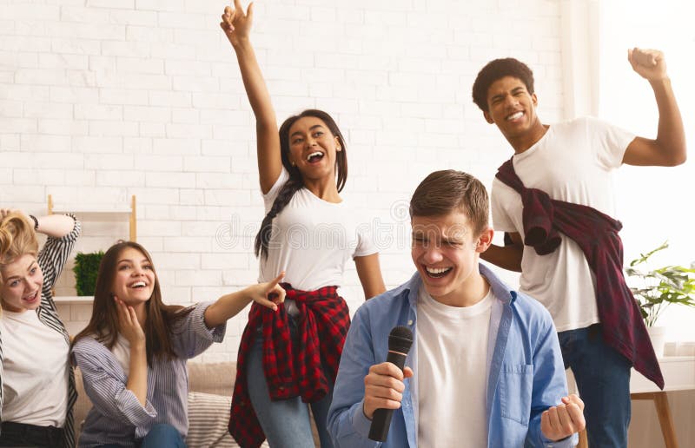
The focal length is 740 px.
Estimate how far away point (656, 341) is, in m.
3.457
